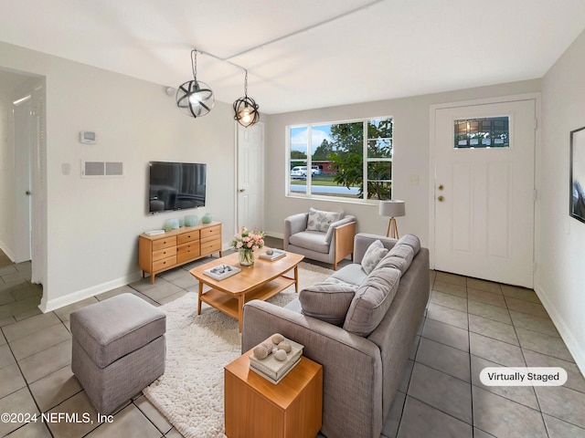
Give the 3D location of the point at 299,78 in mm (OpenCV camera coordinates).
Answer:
(85, -1734, 3600)

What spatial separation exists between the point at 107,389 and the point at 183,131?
3.46 meters

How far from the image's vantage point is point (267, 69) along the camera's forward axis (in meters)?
3.27

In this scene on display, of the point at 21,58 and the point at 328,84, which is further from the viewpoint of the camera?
the point at 328,84

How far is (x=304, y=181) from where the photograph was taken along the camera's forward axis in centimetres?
574

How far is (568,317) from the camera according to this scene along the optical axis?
2494mm

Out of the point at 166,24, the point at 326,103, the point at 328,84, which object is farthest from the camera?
the point at 326,103

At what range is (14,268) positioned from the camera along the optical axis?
4.05 metres

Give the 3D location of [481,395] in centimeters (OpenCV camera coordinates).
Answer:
(124, 116, 191)

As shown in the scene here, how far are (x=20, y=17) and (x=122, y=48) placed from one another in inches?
27.8

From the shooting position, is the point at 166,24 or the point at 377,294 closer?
the point at 377,294

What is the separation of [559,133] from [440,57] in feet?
4.43

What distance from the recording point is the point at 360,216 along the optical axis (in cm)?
489

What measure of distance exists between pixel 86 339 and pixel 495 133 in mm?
4704

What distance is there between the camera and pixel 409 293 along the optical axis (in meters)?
2.01

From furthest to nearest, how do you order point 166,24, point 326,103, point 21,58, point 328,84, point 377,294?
point 326,103, point 328,84, point 21,58, point 166,24, point 377,294

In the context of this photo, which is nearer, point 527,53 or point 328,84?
point 527,53

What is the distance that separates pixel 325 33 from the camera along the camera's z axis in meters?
2.40

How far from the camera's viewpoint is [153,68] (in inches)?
129

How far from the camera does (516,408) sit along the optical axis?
1810mm

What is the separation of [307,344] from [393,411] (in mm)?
754

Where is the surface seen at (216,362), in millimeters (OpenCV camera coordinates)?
(-575, 1085, 2195)

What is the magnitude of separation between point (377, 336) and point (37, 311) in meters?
3.35
